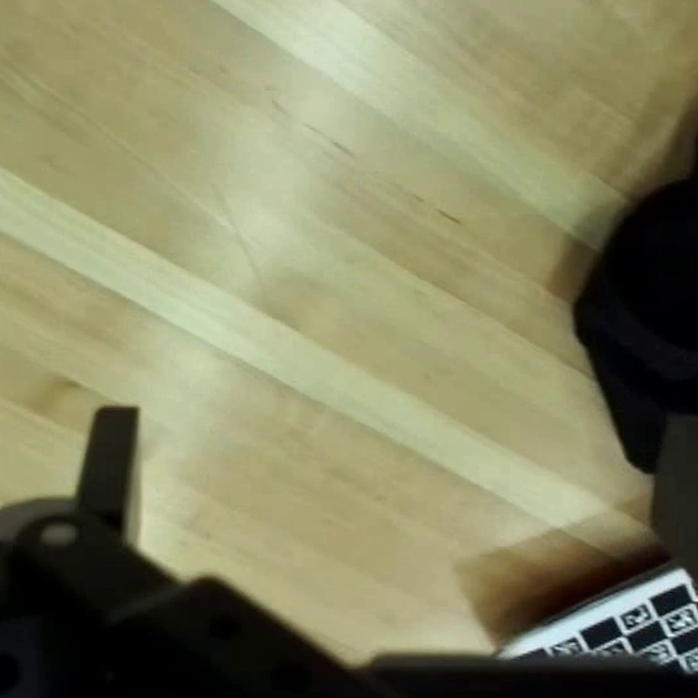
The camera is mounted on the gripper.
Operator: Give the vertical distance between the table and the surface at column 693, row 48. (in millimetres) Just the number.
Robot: 0
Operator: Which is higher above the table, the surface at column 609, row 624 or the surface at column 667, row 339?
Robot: surface at column 667, row 339
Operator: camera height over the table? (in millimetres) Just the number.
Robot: 391
